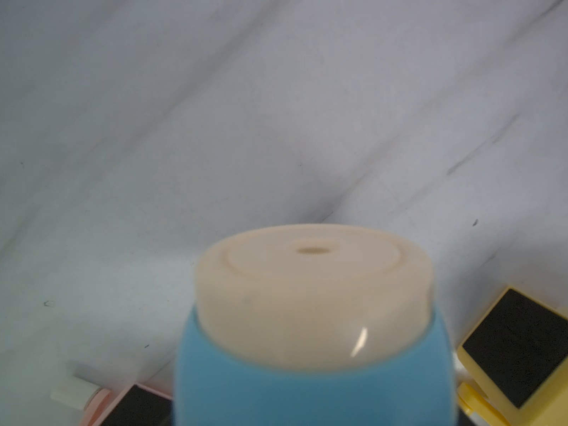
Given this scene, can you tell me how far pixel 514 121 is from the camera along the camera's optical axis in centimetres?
11.1

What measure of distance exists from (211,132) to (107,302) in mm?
107

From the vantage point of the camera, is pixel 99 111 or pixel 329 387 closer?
pixel 329 387

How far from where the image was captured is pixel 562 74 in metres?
0.106

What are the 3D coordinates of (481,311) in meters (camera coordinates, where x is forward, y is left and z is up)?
(0.127, -0.114, -0.053)

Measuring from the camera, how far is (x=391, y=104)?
11.6 centimetres

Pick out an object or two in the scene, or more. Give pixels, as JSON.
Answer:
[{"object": "blue pencil sharpener", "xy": [308, 387]}]

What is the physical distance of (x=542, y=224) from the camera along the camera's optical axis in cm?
11.7

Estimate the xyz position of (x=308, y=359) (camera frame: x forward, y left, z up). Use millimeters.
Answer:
(124, -13, -71)

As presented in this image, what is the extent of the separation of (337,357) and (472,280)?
0.281ft

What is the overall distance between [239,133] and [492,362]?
6.57 inches

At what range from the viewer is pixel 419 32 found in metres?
0.110

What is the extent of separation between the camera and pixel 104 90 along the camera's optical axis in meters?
0.128

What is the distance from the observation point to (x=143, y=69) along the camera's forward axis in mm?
125

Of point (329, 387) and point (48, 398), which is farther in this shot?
point (48, 398)

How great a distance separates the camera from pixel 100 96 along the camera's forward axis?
12.8 centimetres

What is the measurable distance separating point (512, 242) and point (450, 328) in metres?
0.057

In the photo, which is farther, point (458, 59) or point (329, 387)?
point (458, 59)
